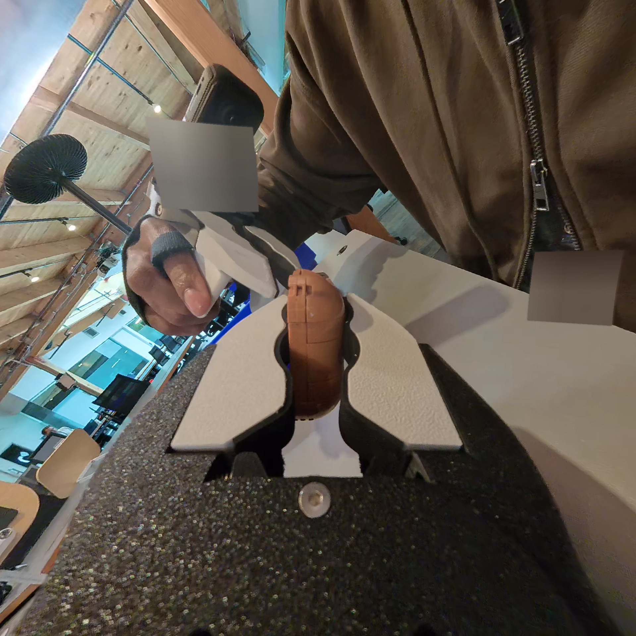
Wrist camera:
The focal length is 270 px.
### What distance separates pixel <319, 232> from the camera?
The depth is 41.2 centimeters.

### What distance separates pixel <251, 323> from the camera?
The depth is 10.4 centimeters.

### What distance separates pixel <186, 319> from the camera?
The depth is 21.4 centimeters.

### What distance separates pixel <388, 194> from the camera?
The depth is 331.2 centimeters.

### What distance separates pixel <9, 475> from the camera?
The depth is 442.2 centimeters.

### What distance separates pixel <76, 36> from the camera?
The depth is 266.3 centimeters.

